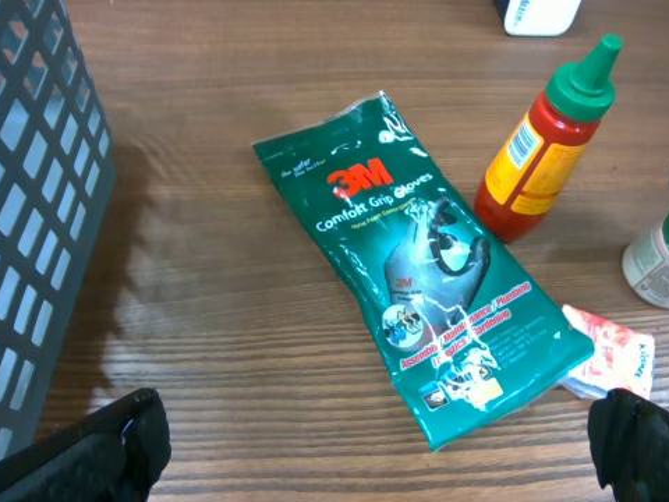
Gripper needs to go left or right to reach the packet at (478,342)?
I'd say right.
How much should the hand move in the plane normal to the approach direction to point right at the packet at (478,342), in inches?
Shift 2.6 inches to the right and 4.9 inches down.
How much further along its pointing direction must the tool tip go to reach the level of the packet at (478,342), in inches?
The packet at (478,342) is 7.4 inches ahead.
